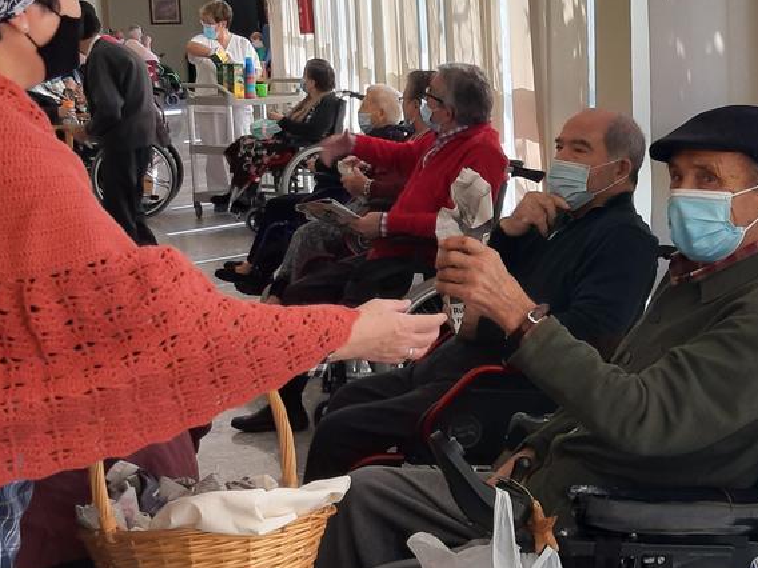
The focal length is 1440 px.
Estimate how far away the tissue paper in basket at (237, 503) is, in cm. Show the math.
Opposite edges: (151, 518), (343, 497)
Actual size ≈ 21.9 cm
Apparent size = √((343 − 151)² + (518 − 497)²) = 193 px
Distance from the camera = focal length × actual size / apparent size = 1440 × 21.9 / 193 = 163.4 cm
